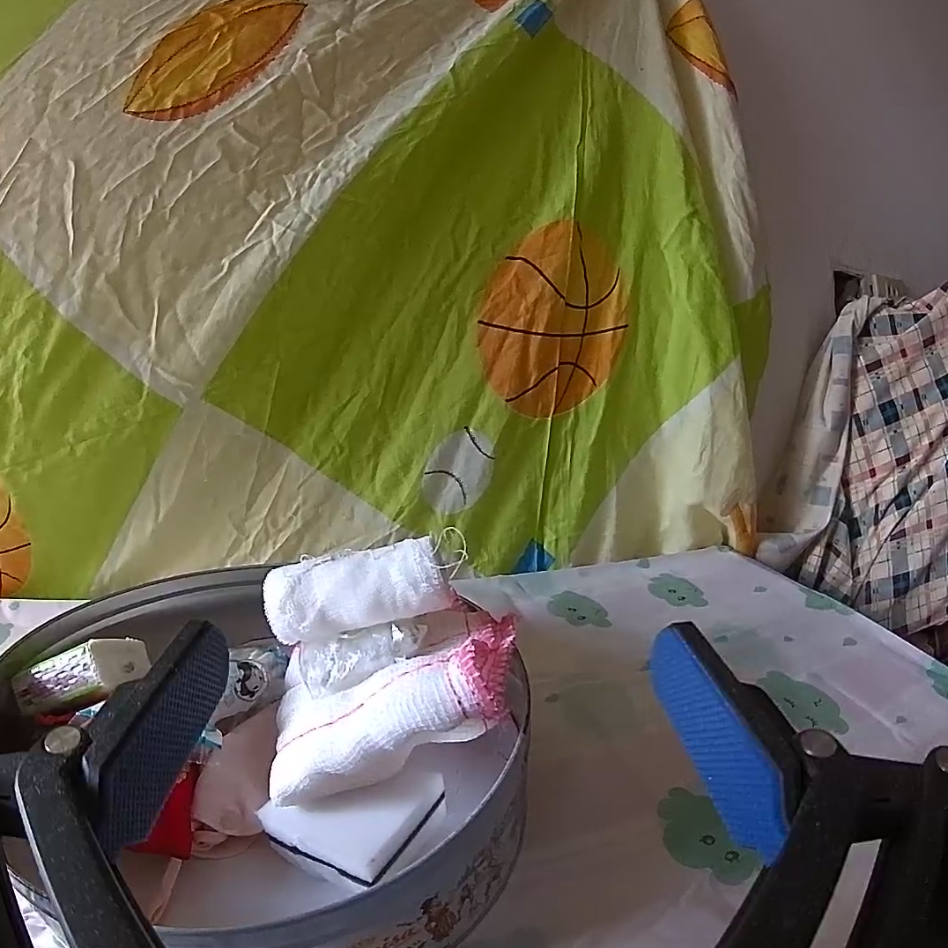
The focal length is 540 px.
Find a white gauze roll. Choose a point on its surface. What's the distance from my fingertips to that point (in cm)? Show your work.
Where the fingertips would meet: pixel (442, 622), depth: about 12.9 cm
White gauze roll: pixel (316, 599), depth: about 21.7 cm
Ahead = object depth - fingertip depth = 21.7 - 12.9 = 8.8 cm
Right of the fingertips: about -5.2 cm
Down from the fingertips: about 1.6 cm
Distance = sqrt(ahead^2 + right^2 + down^2) = sqrt(8.8^2 + (-5.2)^2 + 1.6^2) = 10.3 cm
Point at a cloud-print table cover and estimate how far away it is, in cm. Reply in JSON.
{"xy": [630, 877], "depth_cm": 16.3}
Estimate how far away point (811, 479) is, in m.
0.47
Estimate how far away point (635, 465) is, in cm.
46.8
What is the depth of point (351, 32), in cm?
33.0
